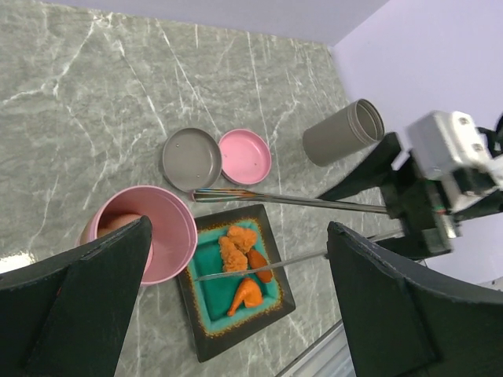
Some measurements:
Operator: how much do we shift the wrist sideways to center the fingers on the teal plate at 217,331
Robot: 4.6 cm left
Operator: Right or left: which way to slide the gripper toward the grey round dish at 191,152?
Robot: Left
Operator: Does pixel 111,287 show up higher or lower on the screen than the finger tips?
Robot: Lower
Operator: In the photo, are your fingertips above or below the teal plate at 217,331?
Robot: Above
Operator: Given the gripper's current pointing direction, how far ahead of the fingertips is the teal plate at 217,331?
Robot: Approximately 5.1 cm
